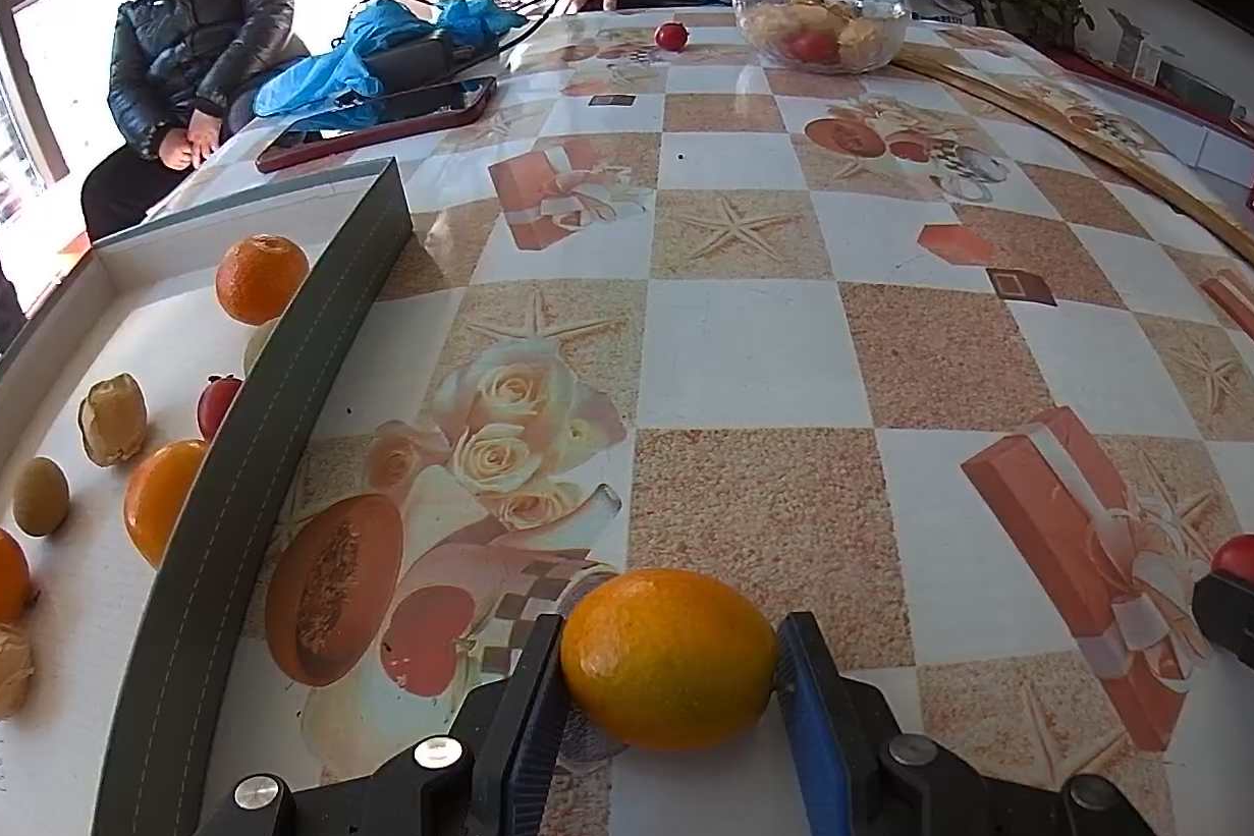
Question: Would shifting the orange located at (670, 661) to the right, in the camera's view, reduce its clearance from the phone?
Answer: no

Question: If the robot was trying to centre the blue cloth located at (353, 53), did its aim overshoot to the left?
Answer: no

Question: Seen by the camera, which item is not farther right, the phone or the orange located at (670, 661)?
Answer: the phone

